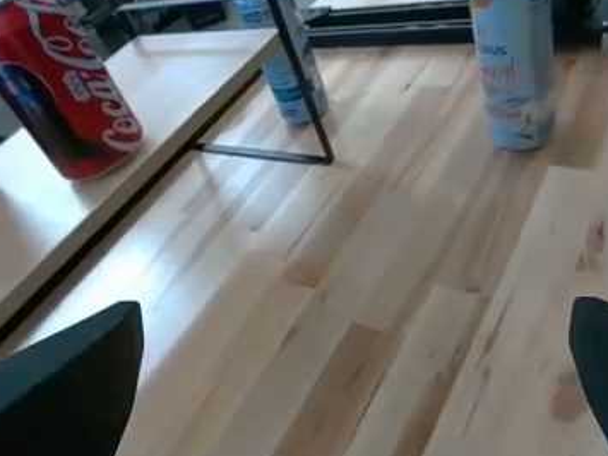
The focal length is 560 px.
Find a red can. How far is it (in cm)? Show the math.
Location: (21, 31)
Opposite edges: (9, 105), (93, 49)
Apparent span = √((93 - 9)² + (105 - 49)²) = 101 px
Physical span ≈ 6.2 cm
Distance from the camera = focal length · physical span / apparent span = 560 · 6.2 / 101 = 34.4 cm
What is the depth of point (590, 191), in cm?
42.7
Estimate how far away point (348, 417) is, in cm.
36.0
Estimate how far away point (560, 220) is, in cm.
41.8
